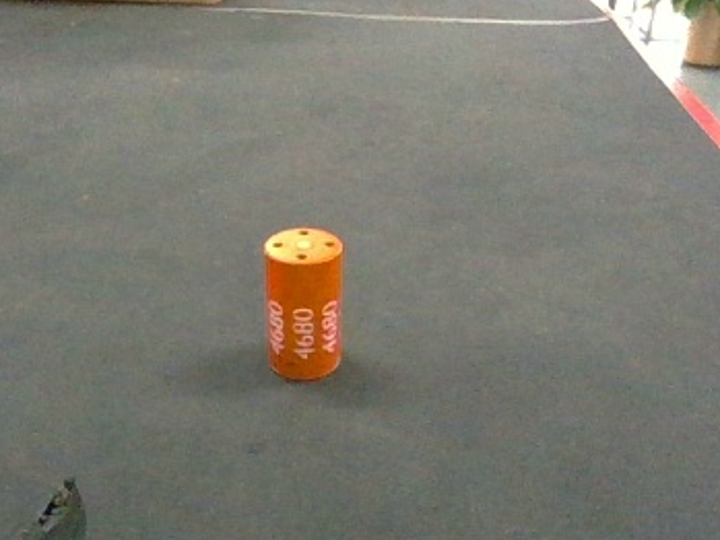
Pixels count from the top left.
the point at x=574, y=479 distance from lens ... 0.425 metres
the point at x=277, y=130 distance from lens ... 0.921 metres
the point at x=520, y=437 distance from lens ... 0.452 metres
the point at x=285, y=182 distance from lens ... 0.786 metres
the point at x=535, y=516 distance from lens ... 0.400 metres
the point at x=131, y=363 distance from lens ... 0.499 metres
